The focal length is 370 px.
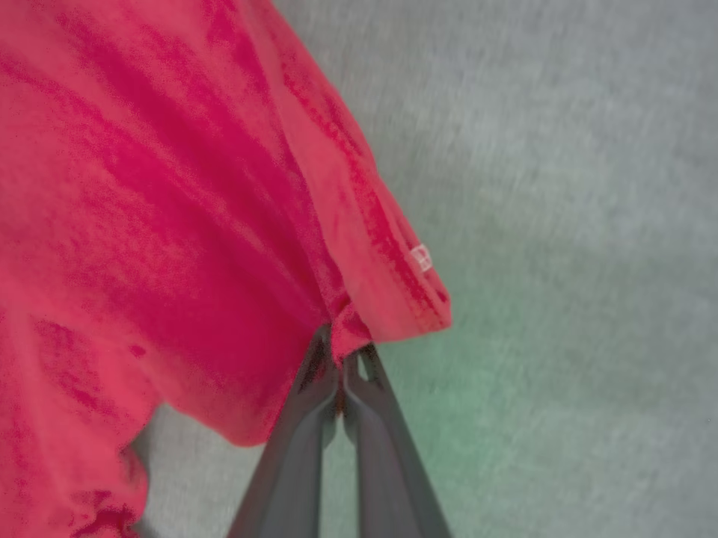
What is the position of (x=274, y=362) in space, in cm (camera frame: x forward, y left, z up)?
(10.3, 2.4, -2.6)

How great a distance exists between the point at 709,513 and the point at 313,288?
0.15m

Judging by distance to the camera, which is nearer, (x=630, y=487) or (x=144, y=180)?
(x=144, y=180)

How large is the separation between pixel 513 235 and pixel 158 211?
10.1 cm

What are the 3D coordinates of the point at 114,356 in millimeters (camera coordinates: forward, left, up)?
(100, 69, -25)

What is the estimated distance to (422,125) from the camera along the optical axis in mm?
109

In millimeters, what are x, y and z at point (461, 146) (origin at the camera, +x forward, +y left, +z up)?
(111, -30, 36)

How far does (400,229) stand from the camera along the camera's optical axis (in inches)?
3.89

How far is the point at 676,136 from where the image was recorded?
11.5 cm

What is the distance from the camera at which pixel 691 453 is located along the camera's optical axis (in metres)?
0.12

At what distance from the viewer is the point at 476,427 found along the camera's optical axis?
12.0 centimetres

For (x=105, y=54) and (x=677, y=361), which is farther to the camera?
(x=677, y=361)

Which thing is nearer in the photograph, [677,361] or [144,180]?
[144,180]

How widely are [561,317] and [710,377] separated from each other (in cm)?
5.4

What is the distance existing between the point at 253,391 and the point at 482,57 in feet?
0.38

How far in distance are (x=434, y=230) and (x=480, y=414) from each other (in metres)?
0.06

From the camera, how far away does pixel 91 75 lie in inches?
3.58

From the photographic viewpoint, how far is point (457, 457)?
122 mm

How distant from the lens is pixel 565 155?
11.3cm

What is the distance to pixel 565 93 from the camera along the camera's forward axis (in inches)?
4.37

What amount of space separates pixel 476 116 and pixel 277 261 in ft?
0.23
